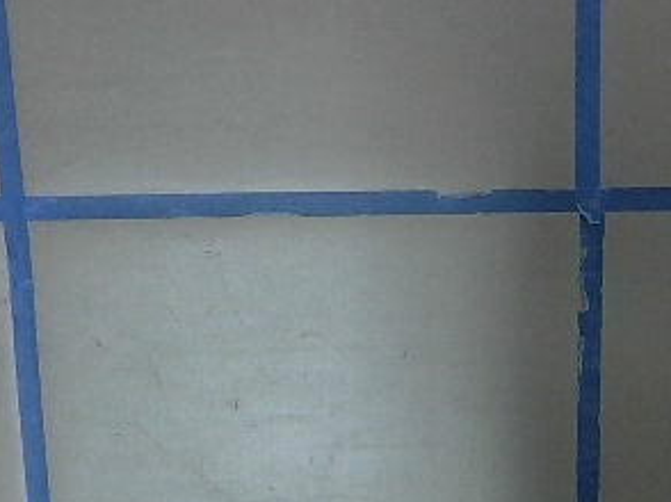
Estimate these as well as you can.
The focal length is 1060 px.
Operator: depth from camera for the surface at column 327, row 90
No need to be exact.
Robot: 44cm
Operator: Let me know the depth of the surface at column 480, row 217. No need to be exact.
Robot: 44cm
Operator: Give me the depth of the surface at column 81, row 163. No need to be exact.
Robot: 45cm
